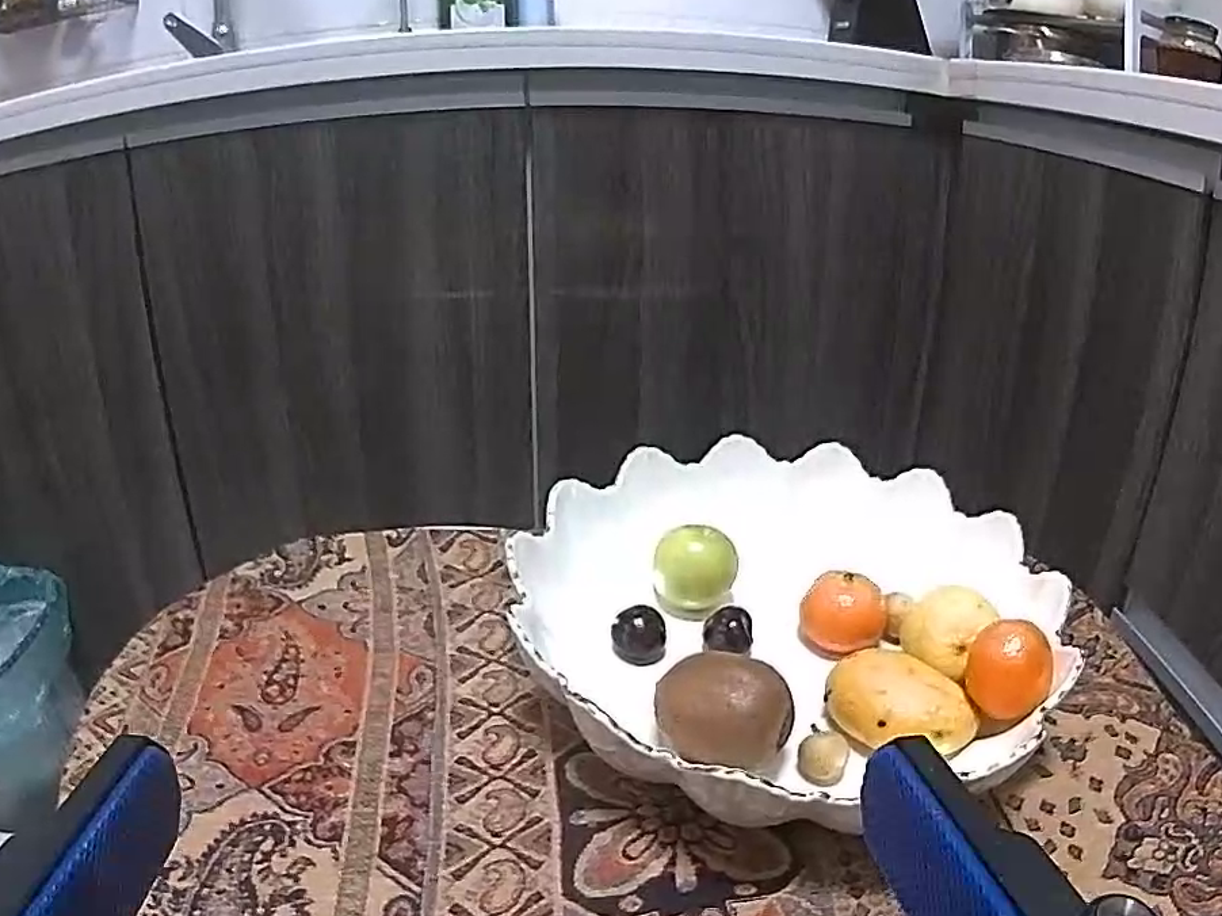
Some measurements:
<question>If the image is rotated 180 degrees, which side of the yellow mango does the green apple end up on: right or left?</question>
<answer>Right.</answer>
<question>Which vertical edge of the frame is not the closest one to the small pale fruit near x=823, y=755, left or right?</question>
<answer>Left.</answer>
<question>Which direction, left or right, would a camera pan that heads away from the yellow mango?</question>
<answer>Left.</answer>
